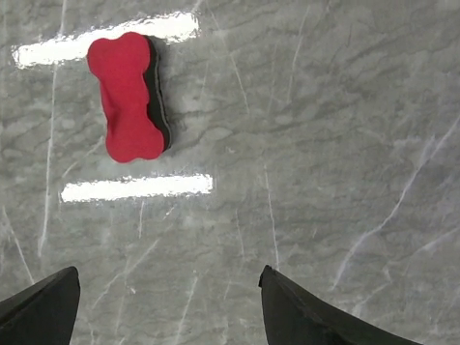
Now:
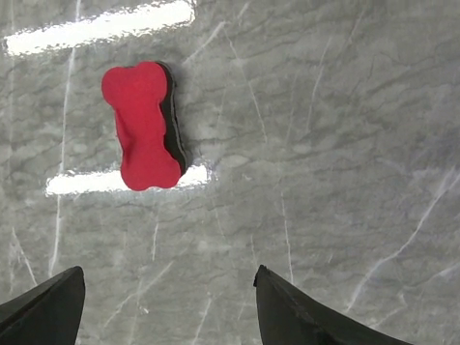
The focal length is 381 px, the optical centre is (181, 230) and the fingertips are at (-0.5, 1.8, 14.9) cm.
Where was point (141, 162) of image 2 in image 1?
[126, 133]
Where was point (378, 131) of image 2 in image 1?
[358, 100]
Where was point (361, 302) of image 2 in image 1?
[347, 279]
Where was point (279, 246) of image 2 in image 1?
[264, 221]
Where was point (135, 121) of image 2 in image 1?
[119, 91]
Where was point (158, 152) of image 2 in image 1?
[142, 122]
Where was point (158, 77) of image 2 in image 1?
[141, 48]
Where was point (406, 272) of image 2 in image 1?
[390, 246]
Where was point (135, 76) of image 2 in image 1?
[119, 46]
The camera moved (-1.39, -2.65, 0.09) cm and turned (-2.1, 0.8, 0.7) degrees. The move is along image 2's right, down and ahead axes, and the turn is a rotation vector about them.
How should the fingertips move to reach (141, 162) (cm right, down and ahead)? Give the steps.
In image 1: (126, 133)
Lens distortion: small
With the camera's turn undone = (126, 133) rotated by (2.1, -0.8, -0.7) degrees = (119, 118)
Parallax in y = 118 - 162 = -44 px
Pixels from centre = 118 - 230 = -112 px
Depth = (focal length * move down - pixels from centre * move ahead) / parallax = (381 * (-2.65) - (-112) * 0.09) / (-44) = (-1009.65 - (-10.08)) / (-44) = -999.57 / (-44) = 22.7 cm
Right of the camera = (x - centre x) * depth / focal length = (141 - 181) * 22.7 / 381 = -2.4 cm
Down from the camera = (y - centre y) * depth / focal length = (162 - 230) * 22.7 / 381 = -4.1 cm
Offset = (right, down, depth) - fingertips = (-2.4, -4.1, 22.7) - (-0.5, 1.8, 14.9) = (-1.9, -5.9, 7.8) cm
Between the fingers? no
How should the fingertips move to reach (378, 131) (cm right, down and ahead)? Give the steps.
In image 1: (358, 100)
Lens distortion: small
With the camera's turn undone = (358, 100) rotated by (2.1, -0.8, -0.7) degrees = (352, 83)
Parallax in y = 83 - 131 = -48 px
Pixels from centre = 83 - 230 = -147 px
Depth = (focal length * move down - pixels from centre * move ahead) / parallax = (381 * (-2.65) - (-147) * 0.09) / (-48) = (-1009.65 - (-13.23)) / (-48) = -996.42 / (-48) = 20.8 cm
Right of the camera = (x - centre x) * depth / focal length = (378 - 181) * 20.8 / 381 = 10.8 cm
Down from the camera = (y - centre y) * depth / focal length = (131 - 230) * 20.8 / 381 = -5.4 cm
Offset = (right, down, depth) - fingertips = (10.8, -5.4, 20.8) - (-0.5, 1.8, 14.9) = (11.3, -7.2, 5.9) cm
Between the fingers? no
